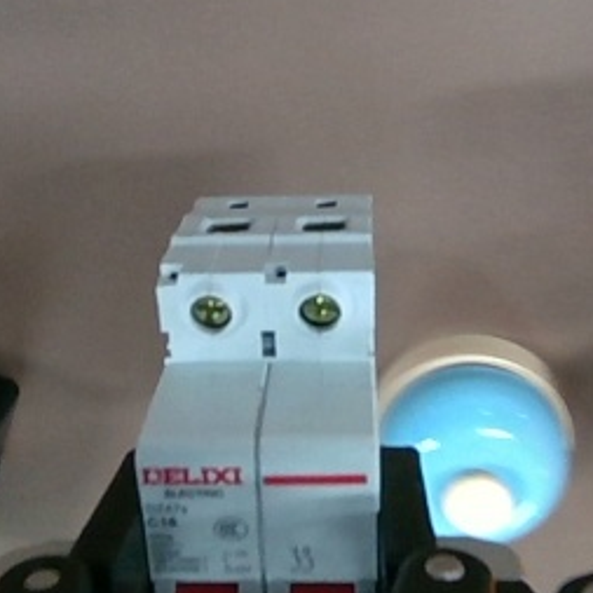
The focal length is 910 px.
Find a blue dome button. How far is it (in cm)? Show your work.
Position in the image: (476, 434)
Edge pixels: (428, 343), (538, 526)
Size in the image = √((538 - 428)² + (526 - 343)²) = 214 px
Real size ≈ 6.2 cm
Depth = focal length · real size / size in the image = 910 · 6.2 / 214 = 26.4 cm
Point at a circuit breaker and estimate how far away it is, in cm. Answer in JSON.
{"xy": [268, 441], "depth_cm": 13.3}
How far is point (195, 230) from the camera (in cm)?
16.7
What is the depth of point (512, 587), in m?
0.121
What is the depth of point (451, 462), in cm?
26.1
